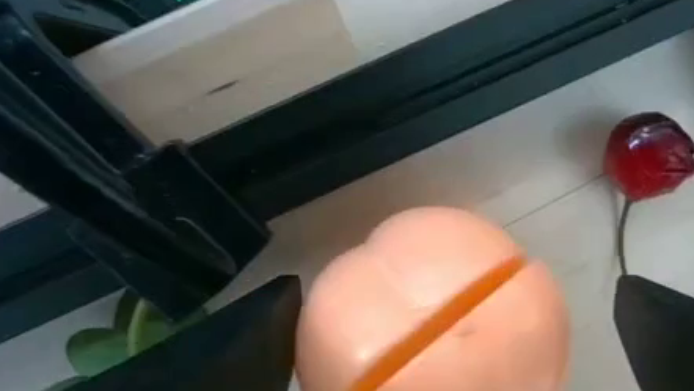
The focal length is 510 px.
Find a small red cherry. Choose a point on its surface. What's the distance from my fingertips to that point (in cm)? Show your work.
Where the fingertips would meet: pixel (474, 298), depth: about 10.9 cm
Small red cherry: pixel (647, 153), depth: about 11.8 cm
Ahead = object depth - fingertip depth = 11.8 - 10.9 = 0.9 cm
Right of the fingertips: about 4.1 cm
Down from the fingertips: about -3.2 cm
Straight-line distance = sqrt(ahead^2 + right^2 + down^2) = sqrt(0.9^2 + 4.1^2 + (-3.2)^2) = 5.3 cm
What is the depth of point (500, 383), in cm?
9.5
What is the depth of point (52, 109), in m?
0.080
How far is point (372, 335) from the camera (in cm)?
9.2
